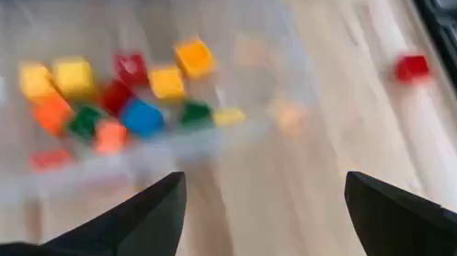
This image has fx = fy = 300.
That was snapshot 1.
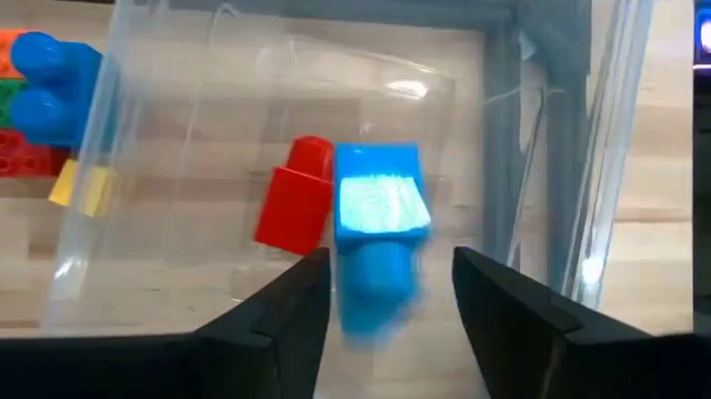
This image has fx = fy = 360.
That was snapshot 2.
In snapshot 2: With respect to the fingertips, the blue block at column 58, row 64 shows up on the left side of the frame.
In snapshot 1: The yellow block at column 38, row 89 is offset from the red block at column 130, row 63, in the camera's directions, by 7.6 cm left, 3.4 cm down and 4.1 cm back.
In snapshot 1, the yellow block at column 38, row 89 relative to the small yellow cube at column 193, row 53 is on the left.
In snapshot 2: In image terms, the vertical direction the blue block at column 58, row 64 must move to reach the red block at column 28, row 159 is down.
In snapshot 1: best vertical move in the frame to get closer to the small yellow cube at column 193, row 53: up
